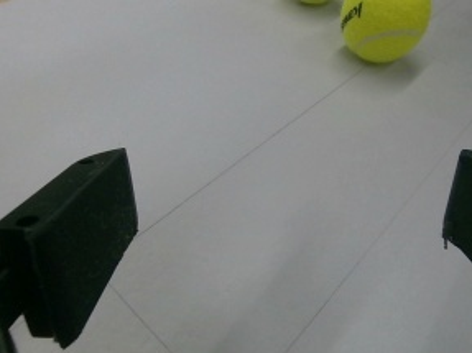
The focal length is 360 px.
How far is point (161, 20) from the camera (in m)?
0.318
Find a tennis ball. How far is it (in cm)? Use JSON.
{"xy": [382, 23], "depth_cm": 25.3}
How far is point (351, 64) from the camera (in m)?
0.293
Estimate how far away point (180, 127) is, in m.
0.231
